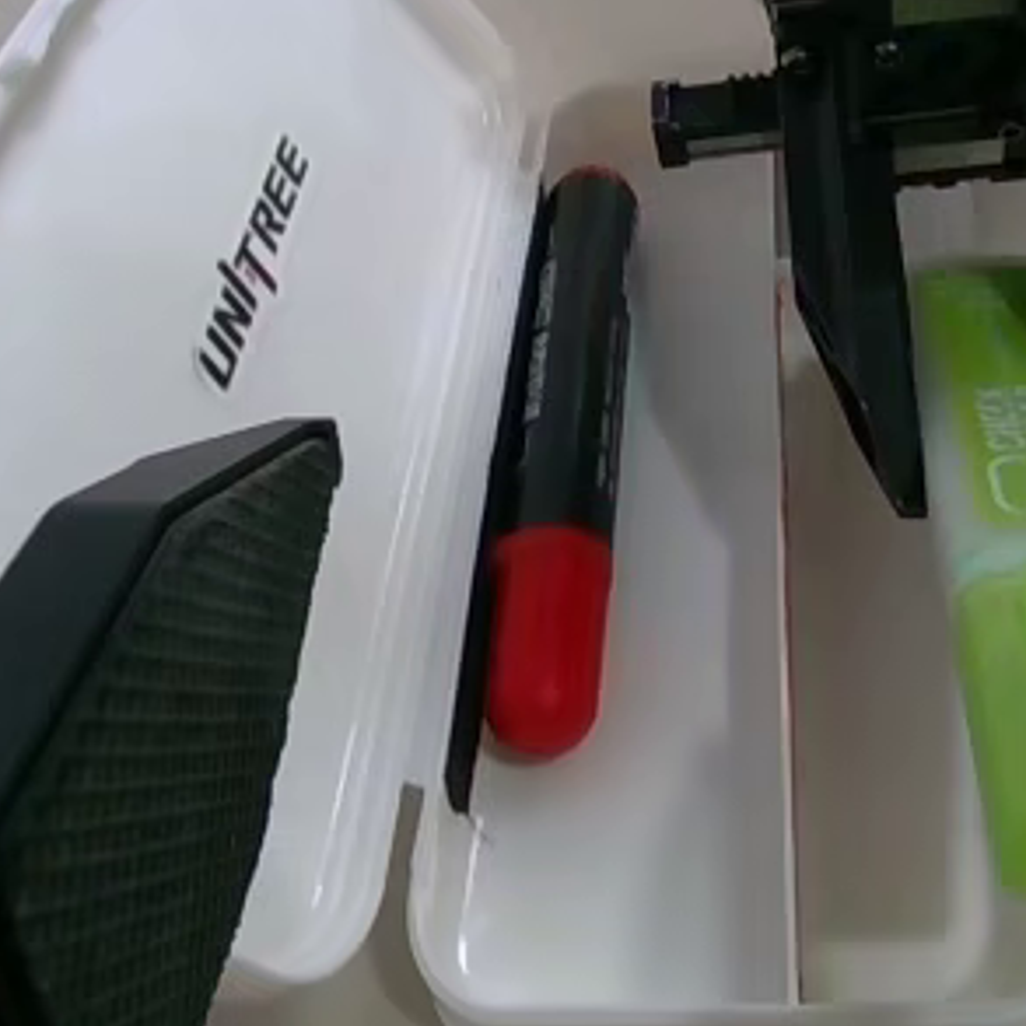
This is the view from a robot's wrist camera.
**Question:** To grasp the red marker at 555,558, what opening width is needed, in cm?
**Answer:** 1.6 centimeters

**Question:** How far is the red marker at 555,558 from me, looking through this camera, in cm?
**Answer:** 21.5 centimeters

